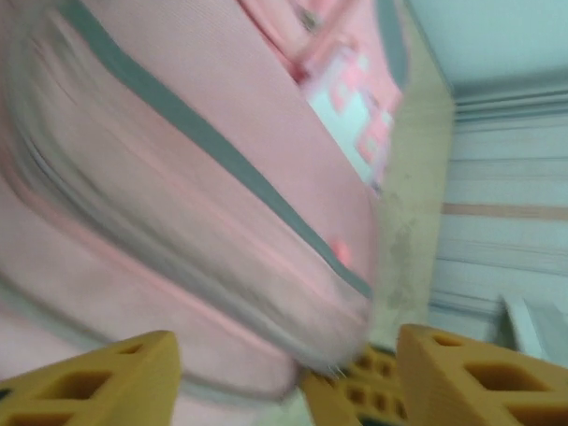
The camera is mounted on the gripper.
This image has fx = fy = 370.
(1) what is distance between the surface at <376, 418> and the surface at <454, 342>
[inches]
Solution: The segment joining the surface at <376, 418> and the surface at <454, 342> has a length of 4.8 in.
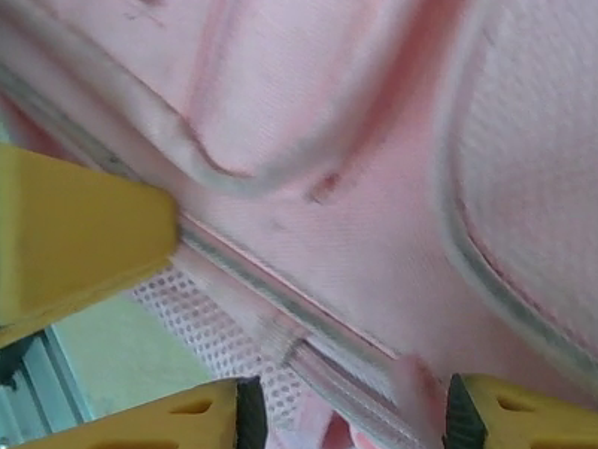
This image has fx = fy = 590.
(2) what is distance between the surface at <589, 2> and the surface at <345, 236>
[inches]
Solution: The segment joining the surface at <589, 2> and the surface at <345, 236> has a length of 2.2 in.
